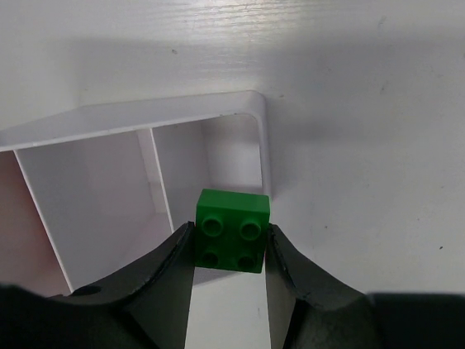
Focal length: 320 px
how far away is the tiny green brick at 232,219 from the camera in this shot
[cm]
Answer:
It's 13.4 cm away.
